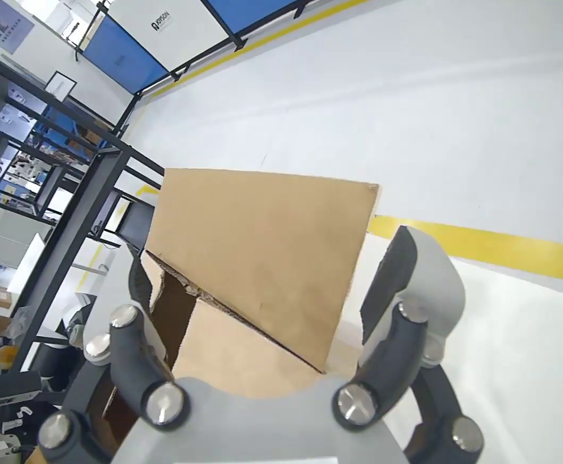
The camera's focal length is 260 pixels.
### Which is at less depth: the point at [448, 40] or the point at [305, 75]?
point at [448, 40]

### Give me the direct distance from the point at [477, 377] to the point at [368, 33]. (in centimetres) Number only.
183.4

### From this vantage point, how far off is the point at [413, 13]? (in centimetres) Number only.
127.9

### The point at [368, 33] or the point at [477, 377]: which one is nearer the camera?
point at [477, 377]

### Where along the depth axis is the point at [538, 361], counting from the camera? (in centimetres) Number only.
20.9

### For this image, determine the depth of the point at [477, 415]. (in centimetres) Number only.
22.2

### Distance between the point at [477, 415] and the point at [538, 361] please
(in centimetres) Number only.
6.9

